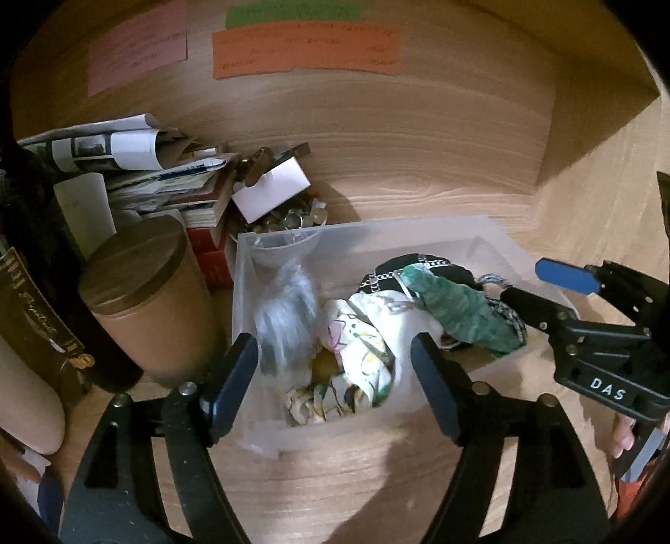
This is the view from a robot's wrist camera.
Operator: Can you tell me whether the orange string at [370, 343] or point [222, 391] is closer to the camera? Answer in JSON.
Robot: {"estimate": null}
Operator: distance camera point [407, 287]
Give it in cm. Answer in JSON.
Robot: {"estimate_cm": 14.4}
Operator: In this image, is the green cloth over 20 centimetres away from the camera? Answer in JSON.
Robot: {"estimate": false}
Operator: distance from point [308, 409] to the patterned white cloth at [360, 347]? Give it in cm. Answer in JSON.
Robot: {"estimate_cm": 5.6}
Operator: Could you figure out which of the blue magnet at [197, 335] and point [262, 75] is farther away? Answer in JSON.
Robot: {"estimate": null}
Operator: is there a wooden tabletop here
Answer in JSON.
Robot: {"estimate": true}
Operator: Give me the range from the camera to point [349, 390]. Give it in cm. Answer in JSON.
Robot: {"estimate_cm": 12.9}
